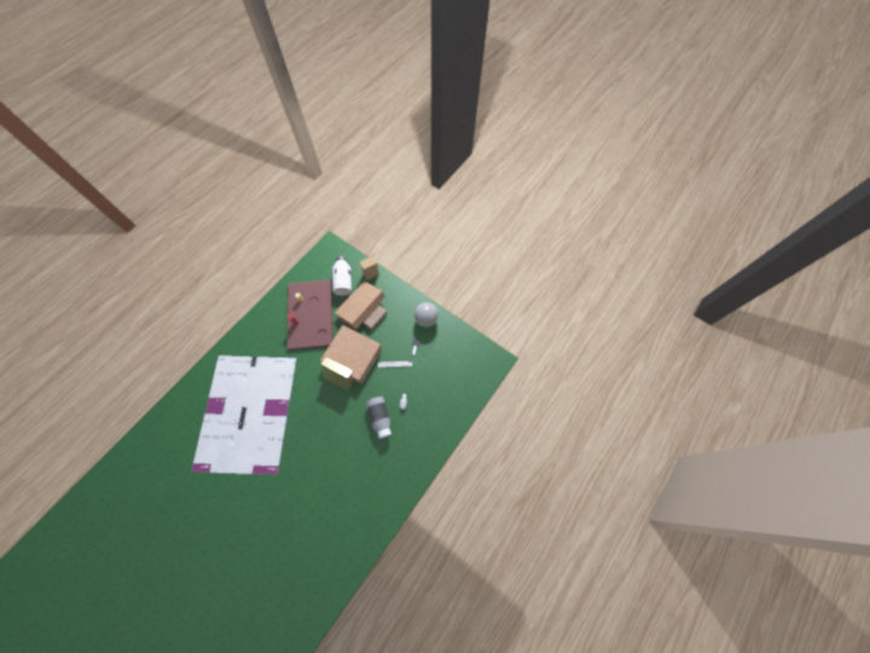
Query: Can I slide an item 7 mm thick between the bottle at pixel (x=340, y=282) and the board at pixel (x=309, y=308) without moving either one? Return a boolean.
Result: True
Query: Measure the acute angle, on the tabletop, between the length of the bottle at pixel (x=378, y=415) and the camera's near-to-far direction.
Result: Approximately 20 degrees.
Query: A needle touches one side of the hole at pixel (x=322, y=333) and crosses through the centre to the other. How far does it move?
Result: Approximately 27 mm.
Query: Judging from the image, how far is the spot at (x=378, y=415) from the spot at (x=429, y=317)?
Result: Approximately 287 mm.
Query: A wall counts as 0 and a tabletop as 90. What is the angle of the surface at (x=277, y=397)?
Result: Approximately 90 degrees.
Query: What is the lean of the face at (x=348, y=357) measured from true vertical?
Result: Approximately 90 degrees.
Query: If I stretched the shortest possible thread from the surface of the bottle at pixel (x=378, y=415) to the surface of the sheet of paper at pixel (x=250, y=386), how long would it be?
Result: Approximately 206 mm.
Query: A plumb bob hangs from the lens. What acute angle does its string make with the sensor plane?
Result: Approximately 68 degrees.
